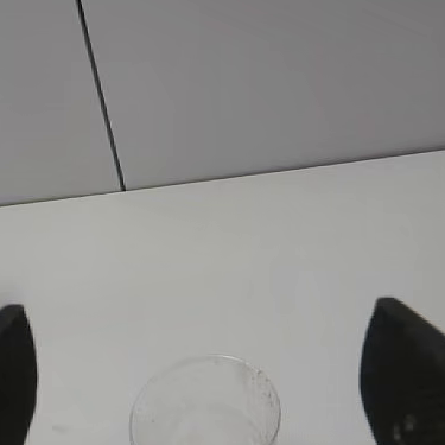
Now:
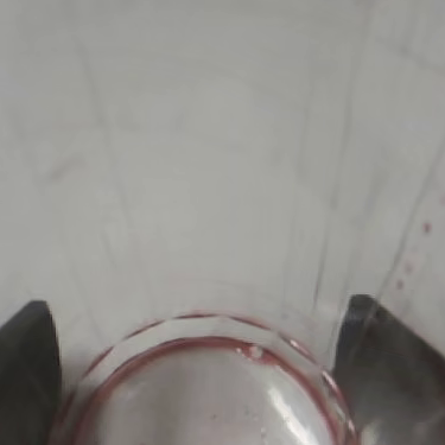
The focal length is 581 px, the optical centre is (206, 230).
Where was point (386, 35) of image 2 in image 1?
[280, 300]
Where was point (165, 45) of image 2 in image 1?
[193, 315]
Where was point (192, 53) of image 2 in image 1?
[204, 318]
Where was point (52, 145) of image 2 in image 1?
[157, 365]
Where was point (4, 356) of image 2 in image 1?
on the gripper
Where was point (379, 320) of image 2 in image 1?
on the gripper
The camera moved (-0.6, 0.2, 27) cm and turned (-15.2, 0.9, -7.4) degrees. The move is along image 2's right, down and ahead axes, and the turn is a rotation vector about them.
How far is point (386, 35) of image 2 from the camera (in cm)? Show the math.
Same point in image 1: (280, 300)
Lens distortion: small
Corrected for the turn = (280, 300) rotated by (15.2, -0.9, 7.4) degrees = (271, 154)
Disparity in y = 154 - 35 = 119 px
Pixels from centre = 154 - 230 = -76 px
Depth = (focal length · move down - pixels from centre · move ahead) / disparity = (581 · 0.2 - (-76) · 27) / 119 = (116.2 - (-2052)) / 119 = 2168.2 / 119 = 18.2 cm
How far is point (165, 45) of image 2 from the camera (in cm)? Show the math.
Same point in image 1: (193, 315)
Lens distortion: small
Corrected for the turn = (193, 315) rotated by (15.2, -0.9, 7.4) degrees = (183, 157)
Disparity in y = 157 - 45 = 112 px
Pixels from centre = 157 - 230 = -73 px
Depth = (focal length · move down - pixels from centre · move ahead) / disparity = (581 · 0.2 - (-73) · 27) / 112 = (116.2 - (-1971)) / 112 = 2087.2 / 112 = 18.6 cm
